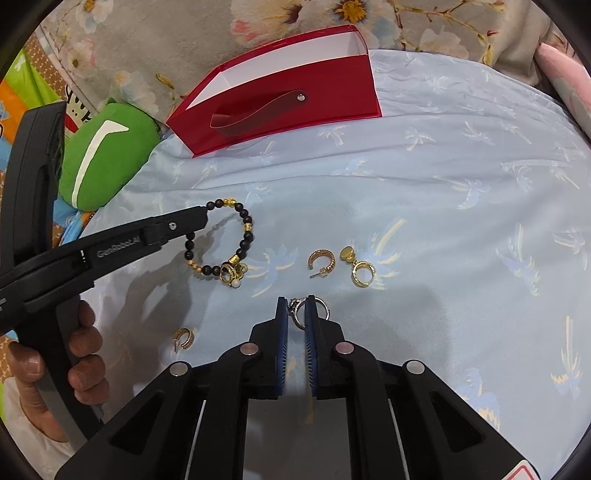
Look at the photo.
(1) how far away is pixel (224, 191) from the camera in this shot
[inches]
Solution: approximately 9.3 in
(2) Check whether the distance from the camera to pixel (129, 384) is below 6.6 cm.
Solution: no
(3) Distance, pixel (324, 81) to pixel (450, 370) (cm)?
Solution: approximately 30.0 cm
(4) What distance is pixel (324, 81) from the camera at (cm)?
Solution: approximately 22.2 cm
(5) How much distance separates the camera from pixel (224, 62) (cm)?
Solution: approximately 39.2 cm
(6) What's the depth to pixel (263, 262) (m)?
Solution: approximately 0.165 m
